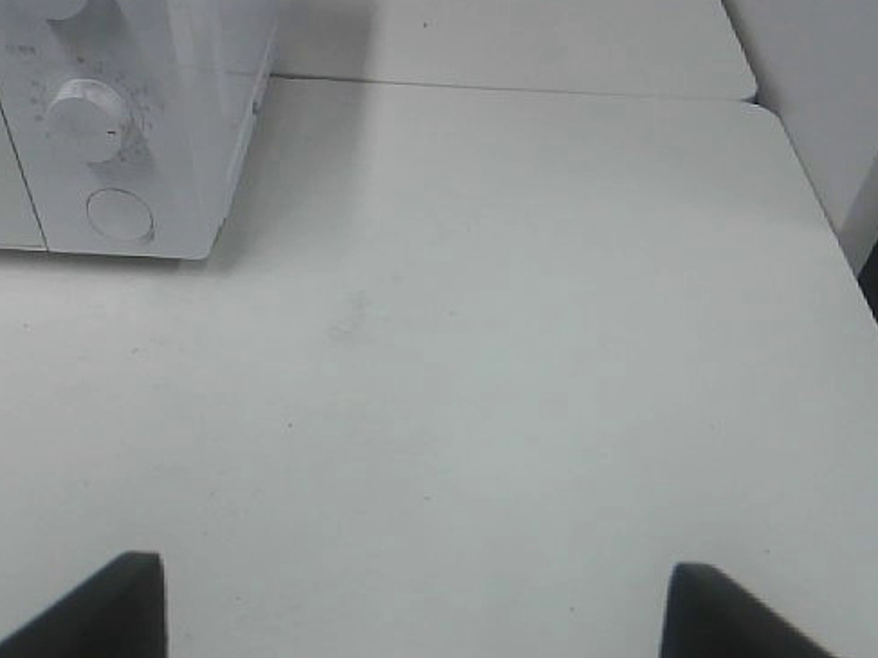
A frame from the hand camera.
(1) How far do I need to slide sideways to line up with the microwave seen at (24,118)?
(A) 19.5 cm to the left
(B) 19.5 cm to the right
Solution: A
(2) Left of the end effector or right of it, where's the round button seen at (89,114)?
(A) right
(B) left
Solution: B
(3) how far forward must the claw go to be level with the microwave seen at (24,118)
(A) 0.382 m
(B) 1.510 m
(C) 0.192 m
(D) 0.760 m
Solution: A
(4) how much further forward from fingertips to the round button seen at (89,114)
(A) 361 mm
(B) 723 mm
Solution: A
